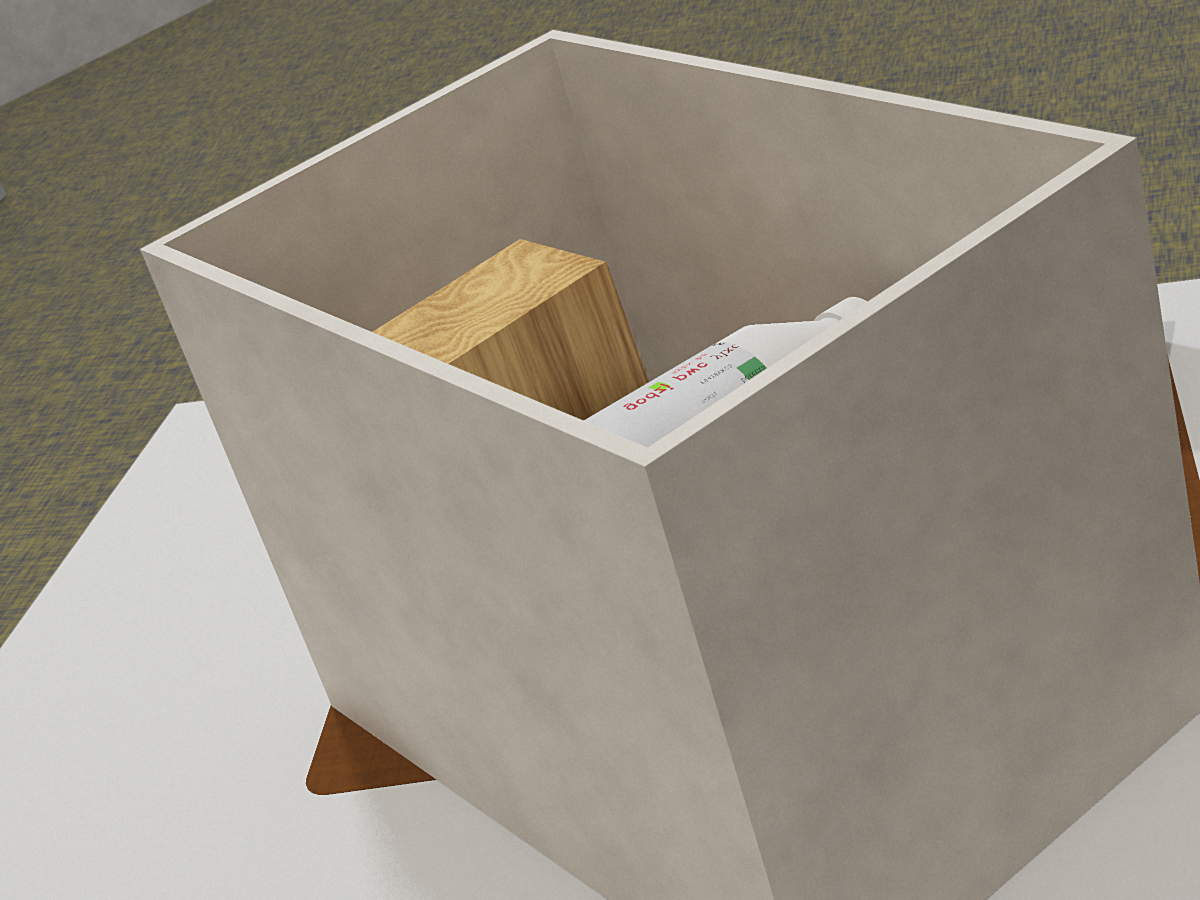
**Question:** Straight-line distance, the spot at (829,522) to the spot at (357,717) (centimeters)? A rough figure will do. Just the number.
**Answer:** 32

**Question:** How do the spot at (640,295) and the spot at (564,703) compare, which is closer to the camera?
**Answer:** spot at (564,703)

**Question:** Where along the depth axis is the spot at (829,522), counting from the camera (centimeters)? A rough figure will do. Just the number.
**Answer:** 59

**Question:** How far off is the spot at (357,717) from whoever took this picture (centimeters)? A rough figure will do. Just the number.
**Answer:** 85

**Question:** does the spot at (1087,293) exceed 100 cm in distance from the camera
**Answer:** no

**Question:** Need depth of the spot at (835,671) from the camera. [centimeters] A rough figure will do. Just the number.
**Answer:** 60

**Question:** Checking: how far is the spot at (1195,504) from my camera right now (centimeters)? A rough figure will do. Just the number.
**Answer:** 83

